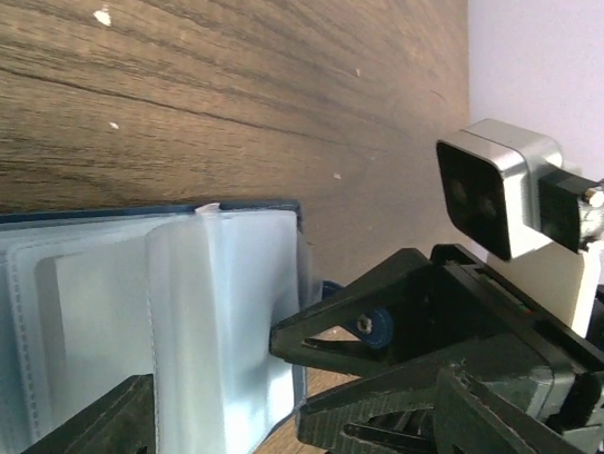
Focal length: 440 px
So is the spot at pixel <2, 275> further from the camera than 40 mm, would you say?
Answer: Yes
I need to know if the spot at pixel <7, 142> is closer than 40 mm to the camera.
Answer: No
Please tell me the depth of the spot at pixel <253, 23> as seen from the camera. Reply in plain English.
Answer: Approximately 187 mm.
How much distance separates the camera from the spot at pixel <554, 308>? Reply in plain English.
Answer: Approximately 163 mm.
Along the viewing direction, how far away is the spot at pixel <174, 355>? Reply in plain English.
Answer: Roughly 128 mm from the viewpoint.
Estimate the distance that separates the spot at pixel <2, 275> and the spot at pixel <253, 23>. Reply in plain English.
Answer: About 142 mm.
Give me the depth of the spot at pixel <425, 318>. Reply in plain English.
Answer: Close to 201 mm.
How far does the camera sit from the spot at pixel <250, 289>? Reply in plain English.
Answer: 166 mm or so.
